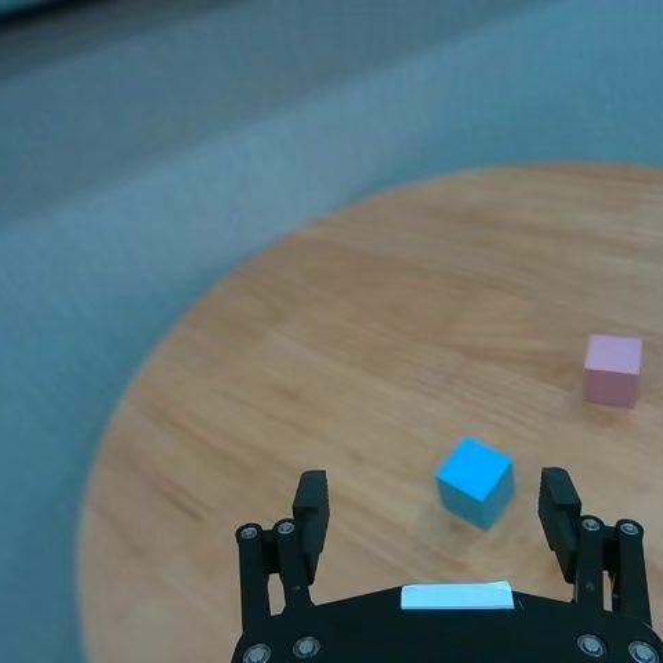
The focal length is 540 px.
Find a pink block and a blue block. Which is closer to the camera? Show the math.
Pink block: at (613, 362), depth: about 31.6 cm
Blue block: at (475, 479), depth: about 27.5 cm
Compare the depths: 27.5 < 31.6
Closer: blue block
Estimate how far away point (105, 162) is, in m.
0.439
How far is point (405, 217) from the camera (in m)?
0.549
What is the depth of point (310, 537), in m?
0.148
